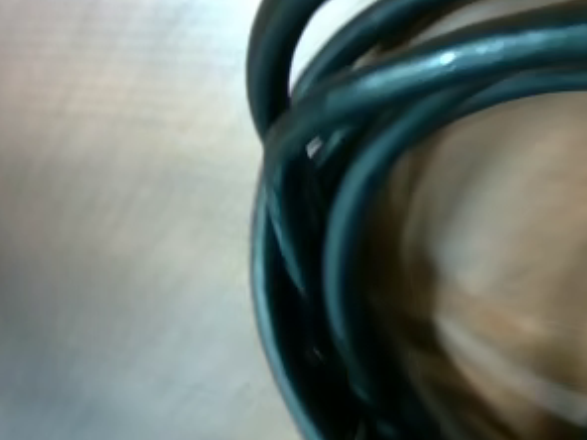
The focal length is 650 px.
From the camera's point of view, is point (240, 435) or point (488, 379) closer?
point (488, 379)

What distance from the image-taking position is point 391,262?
0.117m

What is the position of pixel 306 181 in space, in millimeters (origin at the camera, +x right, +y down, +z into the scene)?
(2, -6, 103)

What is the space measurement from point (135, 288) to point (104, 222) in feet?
0.054

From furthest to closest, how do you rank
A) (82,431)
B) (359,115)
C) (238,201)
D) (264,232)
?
(82,431), (238,201), (264,232), (359,115)

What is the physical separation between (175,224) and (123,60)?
0.035 m

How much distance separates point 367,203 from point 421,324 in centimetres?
2.9

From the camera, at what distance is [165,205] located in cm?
14.4

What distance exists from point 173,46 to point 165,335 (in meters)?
0.066

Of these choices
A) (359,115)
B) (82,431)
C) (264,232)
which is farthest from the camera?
(82,431)

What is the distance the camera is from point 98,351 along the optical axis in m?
0.171

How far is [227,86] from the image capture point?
0.126m

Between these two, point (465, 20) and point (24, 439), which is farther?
point (24, 439)

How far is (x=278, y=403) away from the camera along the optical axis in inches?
5.62

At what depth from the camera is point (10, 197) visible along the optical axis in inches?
6.73

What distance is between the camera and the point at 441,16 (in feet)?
0.320

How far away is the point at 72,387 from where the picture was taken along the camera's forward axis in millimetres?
181

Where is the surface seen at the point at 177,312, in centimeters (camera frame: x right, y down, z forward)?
(-2.5, 2.1, 15.1)

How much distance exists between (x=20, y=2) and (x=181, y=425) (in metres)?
0.102

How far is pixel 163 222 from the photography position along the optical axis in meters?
0.145

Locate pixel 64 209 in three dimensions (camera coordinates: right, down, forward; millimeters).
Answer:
(-52, -2, 161)

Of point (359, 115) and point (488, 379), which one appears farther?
point (488, 379)
